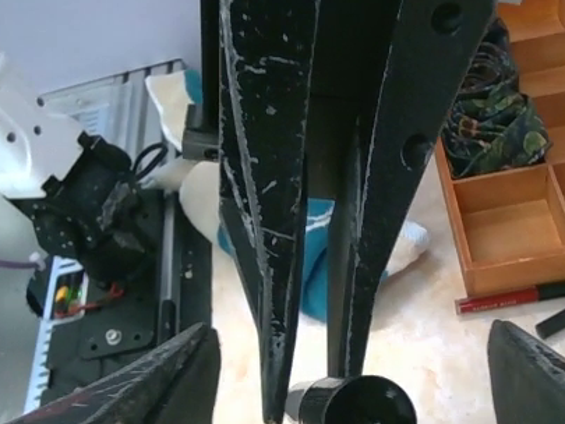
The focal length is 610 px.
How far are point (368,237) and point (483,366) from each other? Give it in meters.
Roughly 0.336 meters.
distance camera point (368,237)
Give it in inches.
Depth: 6.1 inches.
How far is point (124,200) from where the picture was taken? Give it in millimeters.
It's roughly 551 millimeters from the lens.
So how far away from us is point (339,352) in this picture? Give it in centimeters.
The camera is 16.2 centimeters from point (339,352).
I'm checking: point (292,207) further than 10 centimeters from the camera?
Yes.
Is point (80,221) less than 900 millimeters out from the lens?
Yes.
